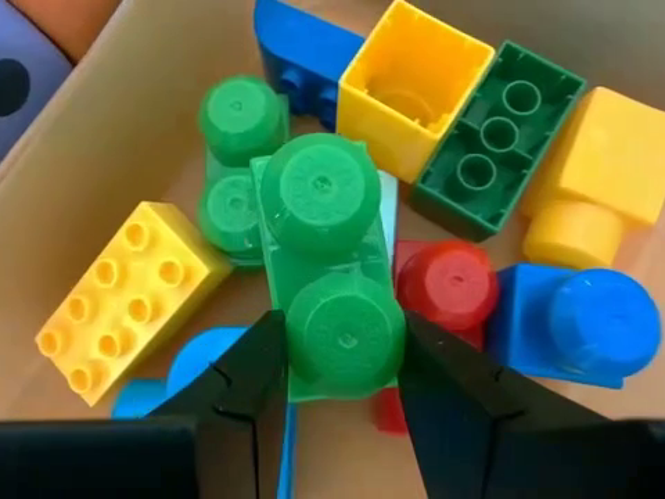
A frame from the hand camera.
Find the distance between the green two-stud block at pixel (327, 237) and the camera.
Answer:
0.099 meters
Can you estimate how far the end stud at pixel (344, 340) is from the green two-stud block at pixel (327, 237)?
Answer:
0.023 meters
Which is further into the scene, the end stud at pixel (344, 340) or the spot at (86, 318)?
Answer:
The spot at (86, 318)
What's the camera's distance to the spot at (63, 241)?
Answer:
0.134 meters
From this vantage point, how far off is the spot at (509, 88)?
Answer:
0.158 meters
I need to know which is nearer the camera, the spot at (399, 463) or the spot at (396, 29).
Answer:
The spot at (396, 29)
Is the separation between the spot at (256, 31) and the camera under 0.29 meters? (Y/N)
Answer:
Y
